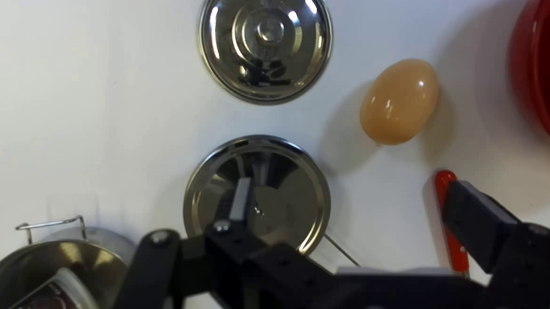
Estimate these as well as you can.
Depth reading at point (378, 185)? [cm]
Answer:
27.0
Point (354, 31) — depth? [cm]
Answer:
24.8
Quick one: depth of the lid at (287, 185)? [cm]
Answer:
23.6
